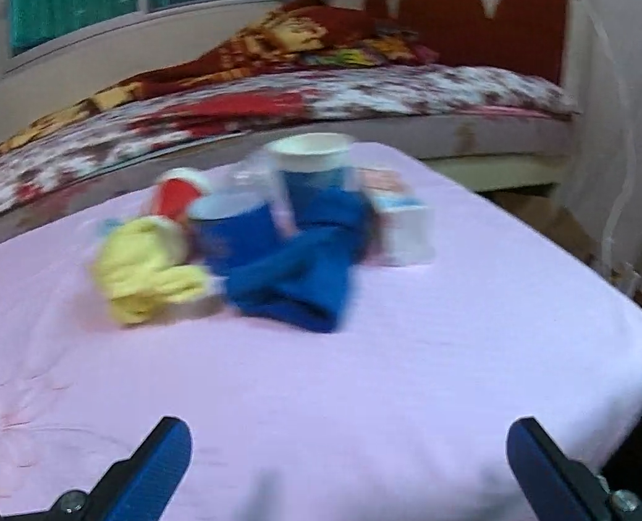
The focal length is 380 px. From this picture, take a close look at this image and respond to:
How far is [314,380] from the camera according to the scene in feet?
0.680

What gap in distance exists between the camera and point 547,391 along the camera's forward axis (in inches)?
7.08

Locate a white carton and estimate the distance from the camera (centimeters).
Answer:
(406, 229), 27.8 centimeters

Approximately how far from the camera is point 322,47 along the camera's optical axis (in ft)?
4.278

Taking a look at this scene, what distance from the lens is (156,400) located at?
20.1 cm

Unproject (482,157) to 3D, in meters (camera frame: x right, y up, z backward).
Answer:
(0.380, 0.259, -0.829)

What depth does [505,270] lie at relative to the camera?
0.281 metres

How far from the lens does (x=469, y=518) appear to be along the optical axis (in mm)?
135

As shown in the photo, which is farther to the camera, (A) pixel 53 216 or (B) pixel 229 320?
(A) pixel 53 216

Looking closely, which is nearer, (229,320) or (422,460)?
(422,460)

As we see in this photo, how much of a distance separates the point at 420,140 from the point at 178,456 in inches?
29.78

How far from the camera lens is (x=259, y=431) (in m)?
0.181

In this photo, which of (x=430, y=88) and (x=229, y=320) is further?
(x=430, y=88)

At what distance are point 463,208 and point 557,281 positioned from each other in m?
0.143

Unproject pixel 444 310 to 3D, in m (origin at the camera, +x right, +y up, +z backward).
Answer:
(0.084, -0.033, -0.248)

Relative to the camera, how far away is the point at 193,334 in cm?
25.0

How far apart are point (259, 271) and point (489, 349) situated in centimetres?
16.1

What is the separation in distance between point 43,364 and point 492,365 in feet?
1.062

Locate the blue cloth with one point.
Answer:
[308, 275]
